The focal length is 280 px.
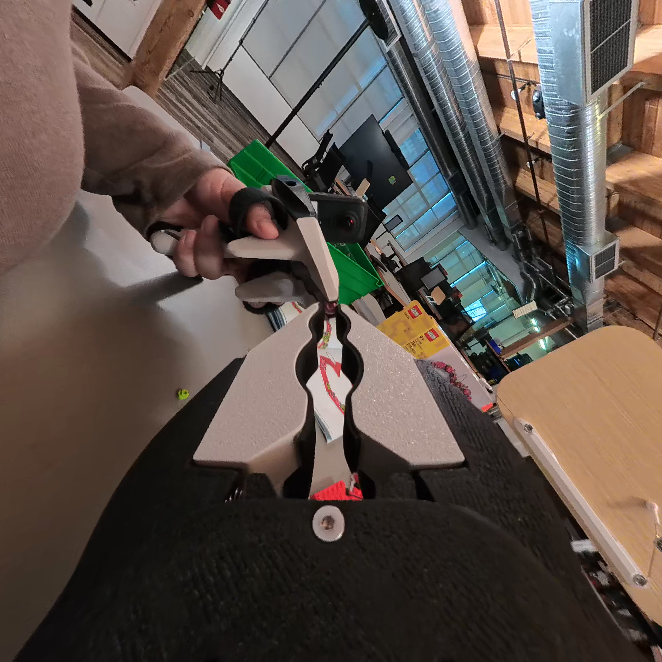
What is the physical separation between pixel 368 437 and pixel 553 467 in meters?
0.461

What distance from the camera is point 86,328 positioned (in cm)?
18.3

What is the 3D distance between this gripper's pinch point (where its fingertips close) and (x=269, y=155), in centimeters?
44.8

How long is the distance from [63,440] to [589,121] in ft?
12.110

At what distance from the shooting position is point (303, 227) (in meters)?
0.174

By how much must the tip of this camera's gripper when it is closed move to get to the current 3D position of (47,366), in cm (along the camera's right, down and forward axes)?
(-15.9, 3.3, 0.3)

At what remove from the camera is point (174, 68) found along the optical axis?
12.156 feet

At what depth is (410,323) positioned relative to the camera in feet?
1.758

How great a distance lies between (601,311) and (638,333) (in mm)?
6205

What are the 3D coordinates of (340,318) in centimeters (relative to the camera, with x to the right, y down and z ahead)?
(0.4, -0.6, 12.4)

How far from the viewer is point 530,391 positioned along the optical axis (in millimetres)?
434

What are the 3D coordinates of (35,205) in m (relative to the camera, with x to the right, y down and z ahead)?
(-0.135, -0.058, 0.127)

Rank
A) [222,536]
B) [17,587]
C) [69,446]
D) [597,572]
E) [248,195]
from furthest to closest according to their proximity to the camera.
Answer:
1. [597,572]
2. [248,195]
3. [69,446]
4. [17,587]
5. [222,536]

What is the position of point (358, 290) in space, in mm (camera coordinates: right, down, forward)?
(56, -83, 576)

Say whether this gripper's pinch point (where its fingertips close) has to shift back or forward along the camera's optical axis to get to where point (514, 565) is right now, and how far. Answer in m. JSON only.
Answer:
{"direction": "back", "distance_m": 0.108}

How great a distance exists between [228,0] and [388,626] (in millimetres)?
3096

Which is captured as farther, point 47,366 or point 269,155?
point 269,155

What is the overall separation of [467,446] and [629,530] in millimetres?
513

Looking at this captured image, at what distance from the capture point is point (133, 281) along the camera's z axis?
233mm

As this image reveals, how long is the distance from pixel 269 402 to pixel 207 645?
47mm

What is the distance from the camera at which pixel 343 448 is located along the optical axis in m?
0.321

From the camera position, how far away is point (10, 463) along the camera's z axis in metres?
0.125

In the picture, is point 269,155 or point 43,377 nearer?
point 43,377

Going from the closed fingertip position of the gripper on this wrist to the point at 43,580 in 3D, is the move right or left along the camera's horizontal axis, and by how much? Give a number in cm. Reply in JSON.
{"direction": "left", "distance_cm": 11.7}

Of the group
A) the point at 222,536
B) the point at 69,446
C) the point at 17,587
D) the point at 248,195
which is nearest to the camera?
the point at 222,536

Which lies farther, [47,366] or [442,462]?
[47,366]

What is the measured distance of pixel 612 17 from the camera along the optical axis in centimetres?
177.0
